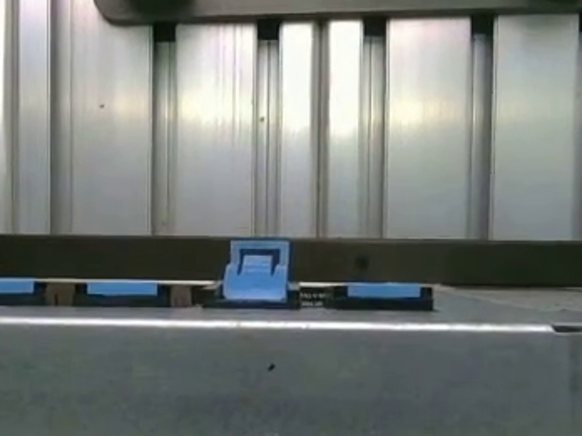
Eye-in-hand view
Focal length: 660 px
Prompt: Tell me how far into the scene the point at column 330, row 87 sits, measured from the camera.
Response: 25.7 cm, roughly.

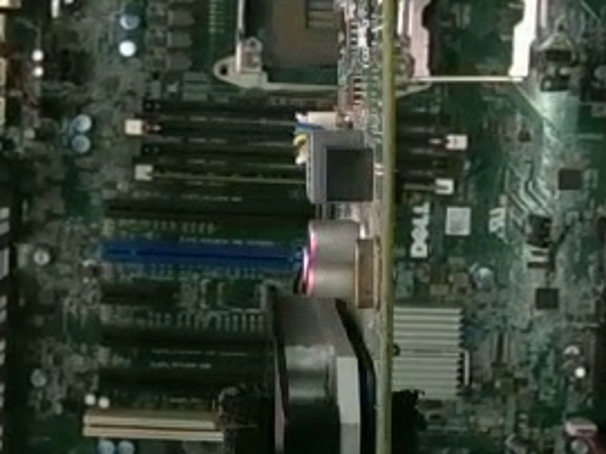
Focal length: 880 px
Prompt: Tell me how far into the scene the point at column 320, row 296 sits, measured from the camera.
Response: 15.0 cm, roughly.

